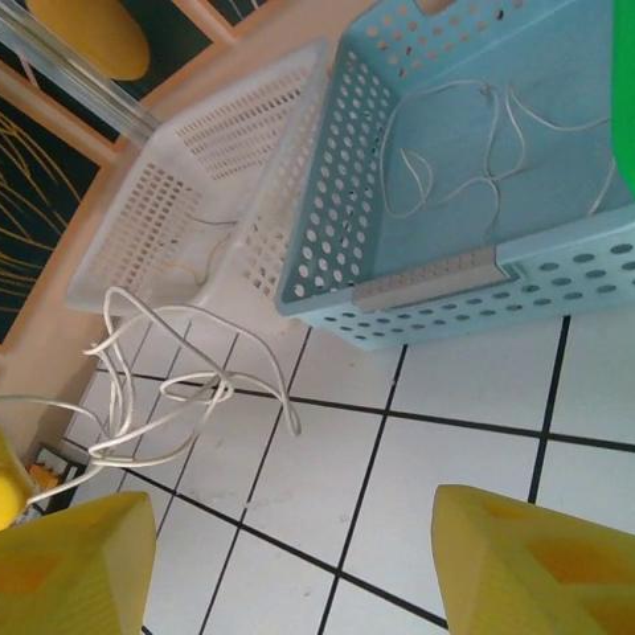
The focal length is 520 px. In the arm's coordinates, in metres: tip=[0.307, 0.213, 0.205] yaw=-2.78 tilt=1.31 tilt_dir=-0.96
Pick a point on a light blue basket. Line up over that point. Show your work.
Light blue basket: at (392, 278)
Spot straight below the gripper: below the image
Error right in the image: about -0.020 m
Error up in the image: about 0.158 m
Image right, in the arm's axes = (cos(yaw), sin(yaw)) = (cos(-2.78), sin(-2.78)) = (-0.935, -0.354)
Image up, in the arm's axes = (-sin(yaw), cos(yaw)) = (0.354, -0.935)
Move = error right * image right + error up * image up = -0.020 * (-0.935, -0.354) + 0.158 * (0.354, -0.935) = (0.075, -0.141) m
New position = tip + move = (0.307, 0.213) + (0.075, -0.141) = (0.382, 0.072) m
Distance to move = sqrt(0.075^2 + (-0.141)^2) = 0.160 m
Already lined up (within 0.02 m)? 0.160 >= 0.02, so no
